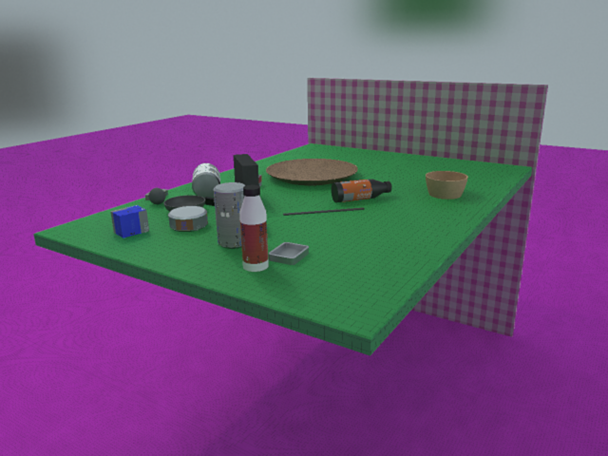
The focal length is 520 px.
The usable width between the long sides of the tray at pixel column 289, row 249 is 1.9 inches.
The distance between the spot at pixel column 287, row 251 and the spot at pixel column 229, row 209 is 5.5 inches.
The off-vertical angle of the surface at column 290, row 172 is 88°.
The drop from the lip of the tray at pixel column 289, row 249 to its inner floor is 0.4 inches.
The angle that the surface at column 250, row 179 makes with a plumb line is 0°.
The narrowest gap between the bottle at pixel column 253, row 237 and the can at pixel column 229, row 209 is 2.8 inches.
